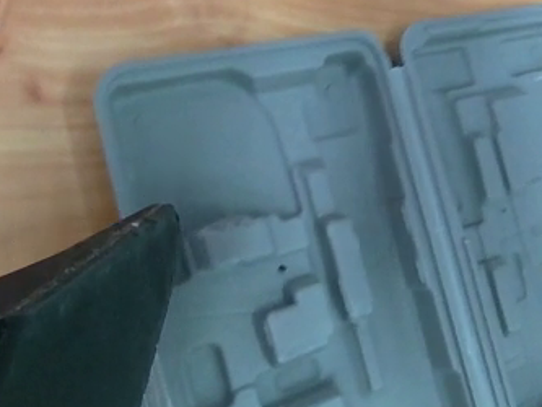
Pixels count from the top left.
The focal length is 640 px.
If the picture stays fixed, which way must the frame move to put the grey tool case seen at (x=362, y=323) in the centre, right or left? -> Right
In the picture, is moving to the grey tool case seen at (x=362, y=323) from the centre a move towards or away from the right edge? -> Towards
